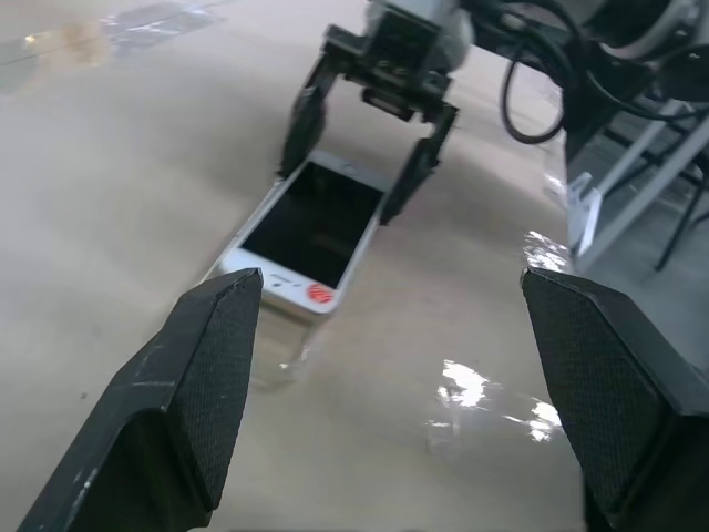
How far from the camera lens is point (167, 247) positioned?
0.20 m

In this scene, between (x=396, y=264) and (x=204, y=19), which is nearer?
(x=396, y=264)

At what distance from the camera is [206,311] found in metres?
0.07

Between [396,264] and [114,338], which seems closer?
[114,338]

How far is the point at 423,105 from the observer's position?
24.5 centimetres

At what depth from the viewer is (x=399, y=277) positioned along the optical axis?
0.23 meters

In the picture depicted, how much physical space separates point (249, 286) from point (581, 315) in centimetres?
6.5

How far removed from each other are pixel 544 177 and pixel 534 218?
74 mm

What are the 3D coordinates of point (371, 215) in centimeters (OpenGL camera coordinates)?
(1.0, 2.9, -24.3)

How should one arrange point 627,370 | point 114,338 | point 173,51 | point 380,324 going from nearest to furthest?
point 627,370 < point 114,338 < point 380,324 < point 173,51

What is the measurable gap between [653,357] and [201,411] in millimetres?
67

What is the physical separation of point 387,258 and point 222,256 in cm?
8.5

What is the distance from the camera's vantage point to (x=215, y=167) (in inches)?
9.46

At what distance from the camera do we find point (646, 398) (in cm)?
6.0

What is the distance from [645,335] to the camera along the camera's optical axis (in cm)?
6.7

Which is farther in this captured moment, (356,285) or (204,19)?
(204,19)

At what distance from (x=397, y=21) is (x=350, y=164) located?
8.3 centimetres

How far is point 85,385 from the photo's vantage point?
0.15m

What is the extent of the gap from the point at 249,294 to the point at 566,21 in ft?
0.86

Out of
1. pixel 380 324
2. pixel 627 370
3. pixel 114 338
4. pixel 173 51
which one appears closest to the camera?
pixel 627 370

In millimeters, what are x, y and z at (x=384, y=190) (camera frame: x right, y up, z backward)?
(18, 46, -262)

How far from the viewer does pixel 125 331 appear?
6.46 inches

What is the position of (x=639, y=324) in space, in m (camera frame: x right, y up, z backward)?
(0.046, -0.009, -0.070)
